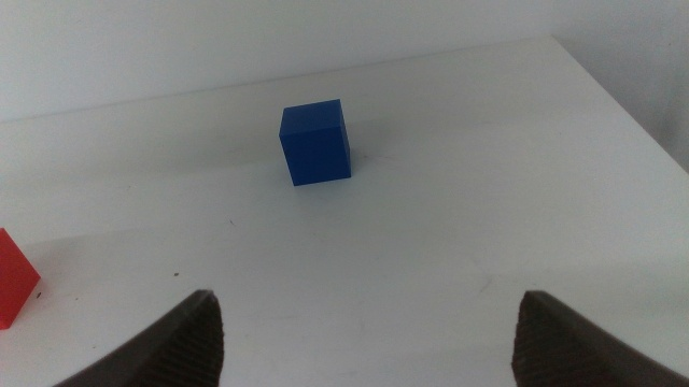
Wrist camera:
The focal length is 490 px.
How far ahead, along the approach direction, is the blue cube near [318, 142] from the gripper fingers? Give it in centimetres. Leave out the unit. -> 28.8
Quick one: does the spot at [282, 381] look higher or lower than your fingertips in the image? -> lower
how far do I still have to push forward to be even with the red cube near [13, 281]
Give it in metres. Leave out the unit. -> 0.204
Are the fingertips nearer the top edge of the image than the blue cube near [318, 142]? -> no
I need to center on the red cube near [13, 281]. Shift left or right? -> left
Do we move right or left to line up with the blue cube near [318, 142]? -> left
